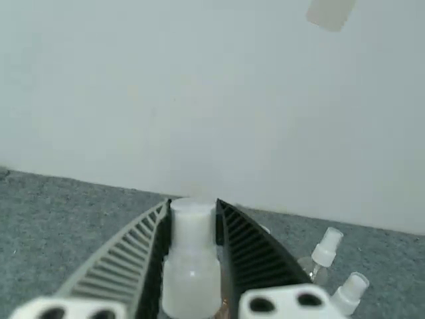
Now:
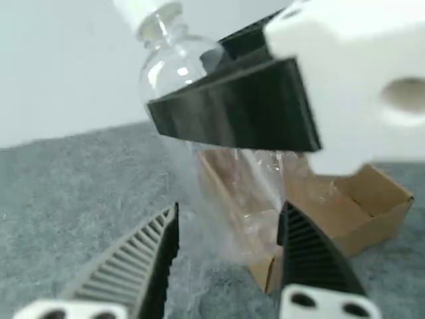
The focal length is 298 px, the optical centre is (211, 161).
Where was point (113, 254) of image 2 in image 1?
on the gripper
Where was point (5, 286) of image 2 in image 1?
out of view
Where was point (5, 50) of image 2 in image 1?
[77, 106]
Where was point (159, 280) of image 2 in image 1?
on the gripper
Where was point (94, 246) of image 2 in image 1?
out of view
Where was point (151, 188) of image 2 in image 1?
hidden
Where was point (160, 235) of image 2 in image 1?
on the gripper
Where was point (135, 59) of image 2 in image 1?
[177, 150]
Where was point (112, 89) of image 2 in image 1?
[147, 164]
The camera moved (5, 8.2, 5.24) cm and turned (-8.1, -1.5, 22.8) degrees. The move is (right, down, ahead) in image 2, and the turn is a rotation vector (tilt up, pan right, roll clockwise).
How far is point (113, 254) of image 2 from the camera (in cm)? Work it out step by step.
In image 1: it moves with the camera, so can't triangulate
Depth: about 9.4 cm
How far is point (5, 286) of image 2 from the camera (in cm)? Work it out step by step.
In image 1: out of view, so can't triangulate
Depth: about 26.2 cm
